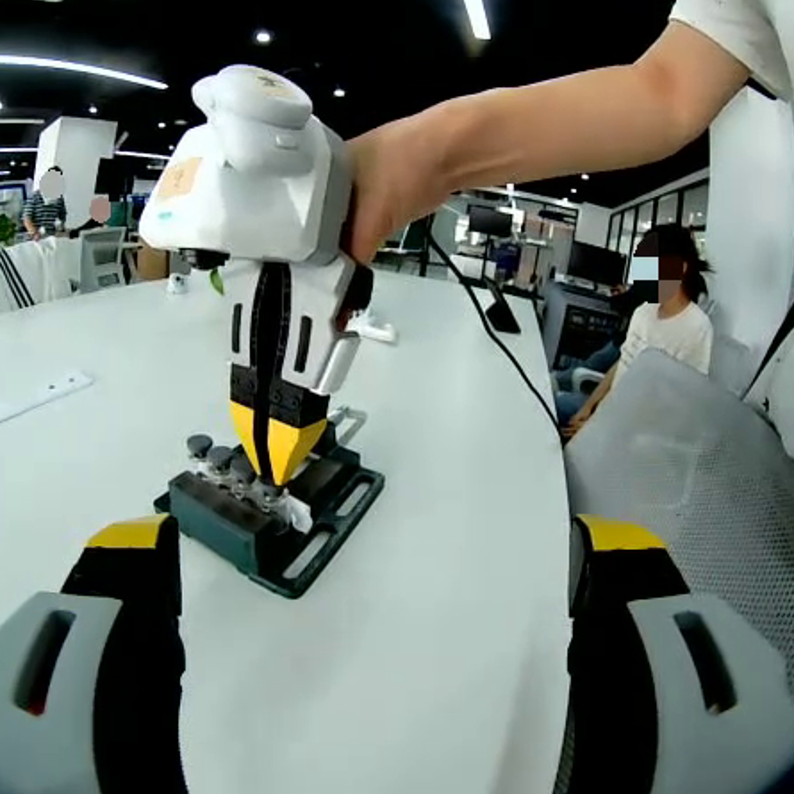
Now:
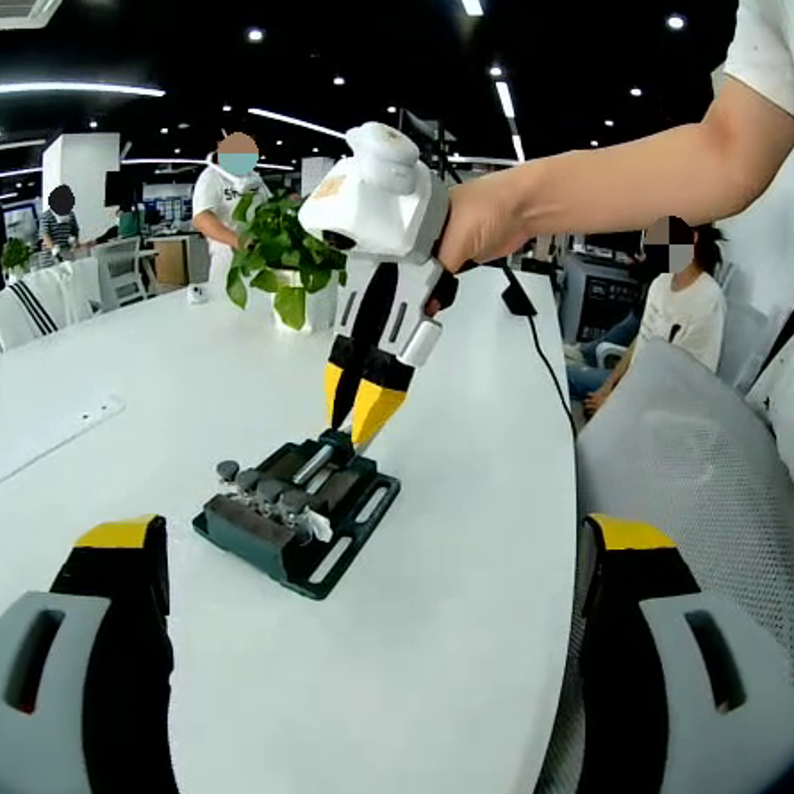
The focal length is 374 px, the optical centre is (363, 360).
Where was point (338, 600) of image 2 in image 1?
[315, 597]
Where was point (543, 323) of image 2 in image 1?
[526, 342]
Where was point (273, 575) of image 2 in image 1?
[242, 567]
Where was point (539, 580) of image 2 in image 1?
[533, 584]
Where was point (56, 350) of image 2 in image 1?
[30, 323]
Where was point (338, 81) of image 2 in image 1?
[338, 92]
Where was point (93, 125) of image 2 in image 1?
[93, 111]
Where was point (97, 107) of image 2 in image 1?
[99, 93]
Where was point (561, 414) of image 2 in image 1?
[546, 421]
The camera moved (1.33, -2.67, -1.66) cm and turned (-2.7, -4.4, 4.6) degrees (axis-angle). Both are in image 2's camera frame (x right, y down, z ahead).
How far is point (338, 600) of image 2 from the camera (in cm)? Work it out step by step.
Same point in image 1: (315, 597)
Lens distortion: too large to triangulate
Depth ≈ 20.4 cm
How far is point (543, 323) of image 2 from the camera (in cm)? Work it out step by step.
Same point in image 1: (526, 342)
Lens distortion: too large to triangulate
Depth ≈ 75.2 cm
